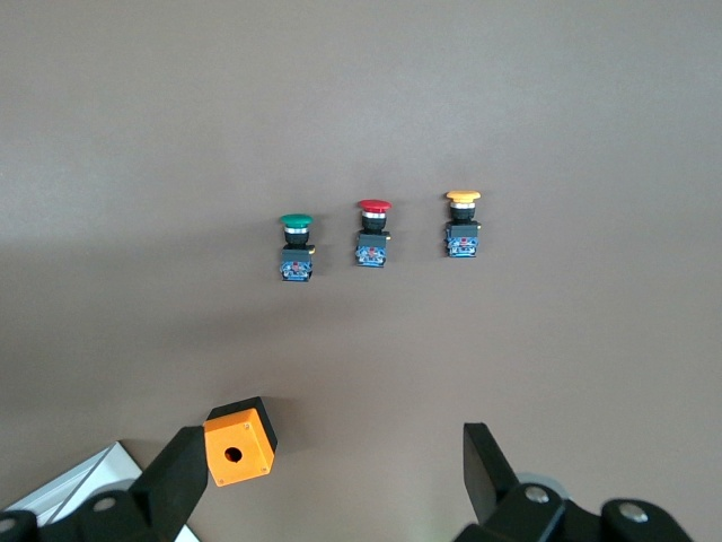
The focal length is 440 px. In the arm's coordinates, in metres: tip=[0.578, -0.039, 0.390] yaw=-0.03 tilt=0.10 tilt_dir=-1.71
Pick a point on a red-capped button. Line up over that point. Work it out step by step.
Red-capped button: at (372, 206)
Spot straight below the gripper: (355, 253)
Offset right in the image ~ 0.021 m
Offset up in the image ~ 0.060 m
Image right, in the arm's axes = (cos(yaw), sin(yaw)) = (cos(-0.03), sin(-0.03)) = (1.000, -0.030)
Image up, in the arm's axes = (-sin(yaw), cos(yaw)) = (0.030, 1.000)
Move = offset right * image right + offset up * image up = 0.021 * (1.000, -0.030) + 0.060 * (0.030, 1.000) = (0.023, 0.059) m
New position = tip + move = (0.578, -0.039) + (0.023, 0.059) = (0.601, 0.020) m
Length of the move = sqrt(0.023**2 + 0.059**2) = 0.063 m
Lined up before moving (within 0.02 m)? 0.063 >= 0.02, so no
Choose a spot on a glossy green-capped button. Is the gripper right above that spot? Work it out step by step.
Glossy green-capped button: at (291, 220)
Spot straight below the gripper: (355, 253)
Offset right in the image ~ -0.073 m
Offset up in the image ~ 0.044 m
Image right, in the arm's axes = (cos(yaw), sin(yaw)) = (cos(-0.03), sin(-0.03)) = (1.000, -0.030)
Image up, in the arm's axes = (-sin(yaw), cos(yaw)) = (0.030, 1.000)
Move = offset right * image right + offset up * image up = -0.073 * (1.000, -0.030) + 0.044 * (0.030, 1.000) = (-0.072, 0.046) m
New position = tip + move = (0.578, -0.039) + (-0.072, 0.046) = (0.506, 0.007) m
Length of the move = sqrt((-0.072)**2 + 0.046**2) = 0.085 m
Lined up (within 0.02 m)? 0.085 >= 0.02, so no
